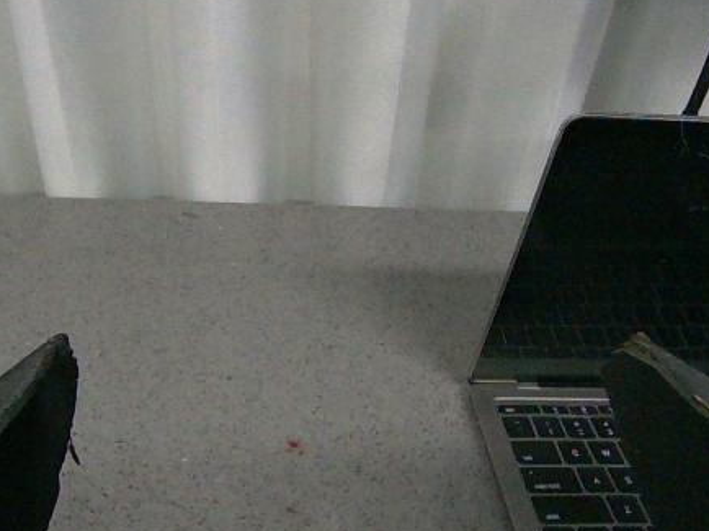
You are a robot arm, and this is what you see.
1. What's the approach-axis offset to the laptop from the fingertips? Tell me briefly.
I'd say 21.5 cm.
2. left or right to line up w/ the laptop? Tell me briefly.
It's right for the laptop.
